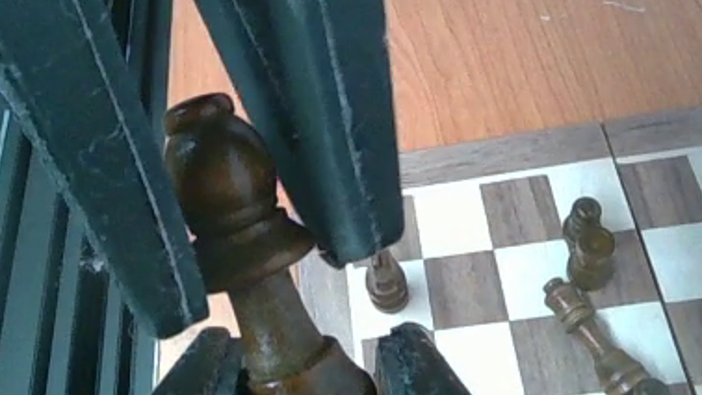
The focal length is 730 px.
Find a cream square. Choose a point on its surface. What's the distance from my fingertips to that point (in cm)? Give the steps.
Where the fingertips would meet: at (309, 365), depth ≈ 9.5 cm
Cream square: at (686, 253), depth ≈ 28.8 cm
Forward = object depth - fingertip depth = 28.8 - 9.5 = 19.3 cm
Right of the fingertips ≈ 15.2 cm
Down from the fingertips ≈ 2.4 cm
Distance = √(forward² + right² + down²) = √(19.3² + 15.2² + 2.4²) = 24.7 cm
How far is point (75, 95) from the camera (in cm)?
6.3
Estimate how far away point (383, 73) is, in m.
0.073
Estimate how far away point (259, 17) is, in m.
0.095
